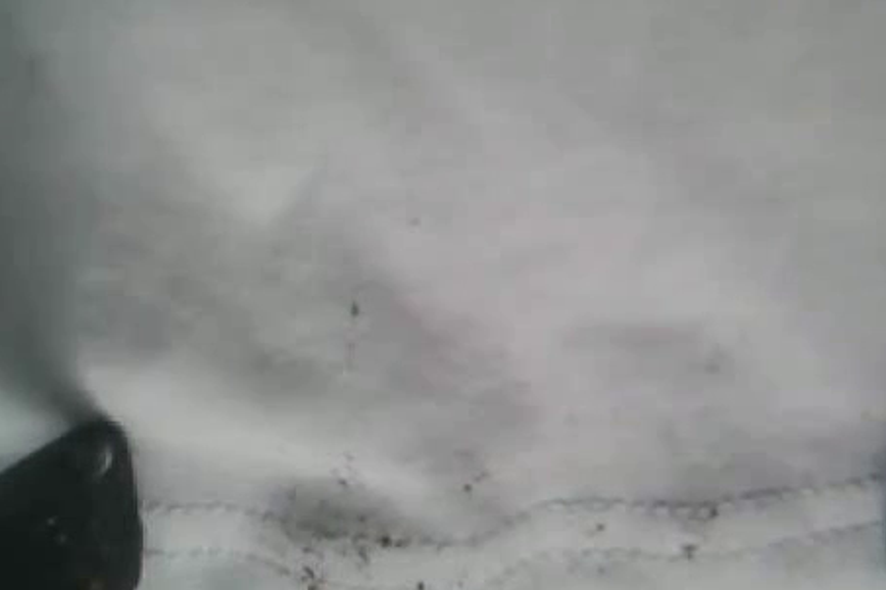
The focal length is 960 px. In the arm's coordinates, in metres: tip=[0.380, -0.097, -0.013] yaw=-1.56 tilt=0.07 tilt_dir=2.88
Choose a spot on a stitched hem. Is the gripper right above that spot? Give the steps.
Stitched hem: at (518, 549)
Spot straight below the gripper: (525, 486)
Offset right in the picture ≈ 0.000 m
Offset up in the picture ≈ -0.009 m
Picture right, in the arm's axes = (cos(yaw), sin(yaw)) = (cos(-1.56), sin(-1.56)) = (0.011, -1.000)
Picture up, in the arm's axes = (-sin(yaw), cos(yaw)) = (1.000, 0.011)
Move = offset right × picture right + offset up × picture up = 0.000 × (0.011, -1.000) + (-0.009) × (1.000, 0.011) = (-0.009, 0.000) m
Target = tip + move = (0.380, -0.097) + (-0.009, 0.000) = (0.371, -0.097) m
Length of the move = √((-0.009)² + 0.000²) = 0.009 m
Lined up (within 0.02 m)? 0.009 < 0.02, so yes
